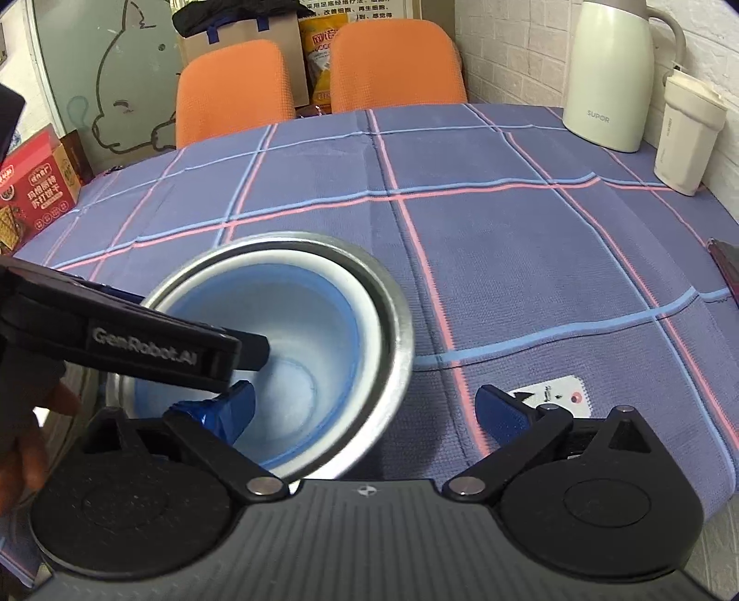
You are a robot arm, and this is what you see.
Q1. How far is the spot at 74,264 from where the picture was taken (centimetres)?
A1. 28.6

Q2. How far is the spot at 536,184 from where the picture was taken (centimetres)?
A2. 28.8

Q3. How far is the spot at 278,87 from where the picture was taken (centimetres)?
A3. 73.9

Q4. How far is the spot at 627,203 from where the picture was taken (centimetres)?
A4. 26.3

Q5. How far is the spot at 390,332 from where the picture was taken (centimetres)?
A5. 13.4

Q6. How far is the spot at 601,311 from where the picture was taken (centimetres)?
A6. 18.2

